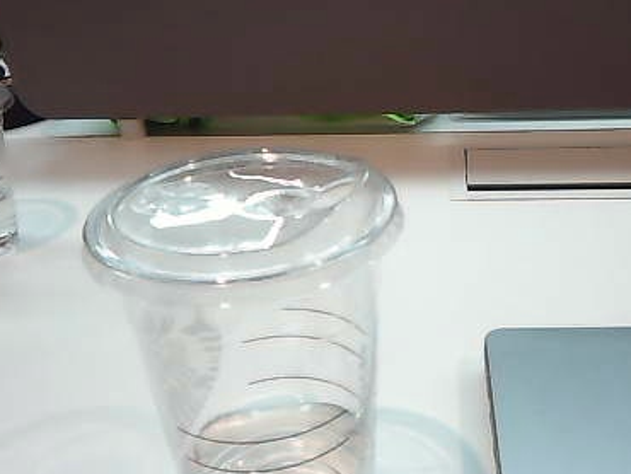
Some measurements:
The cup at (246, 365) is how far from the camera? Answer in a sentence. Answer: The range from the camera to the cup at (246, 365) is 21 centimetres.
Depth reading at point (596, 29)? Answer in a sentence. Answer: From the look of it, point (596, 29) is 63 centimetres from the camera.
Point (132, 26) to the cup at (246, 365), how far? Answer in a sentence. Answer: The Euclidean distance from point (132, 26) to the cup at (246, 365) measures 54 centimetres.
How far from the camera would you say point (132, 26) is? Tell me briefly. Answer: The camera's distance to point (132, 26) comes out to 68 centimetres.
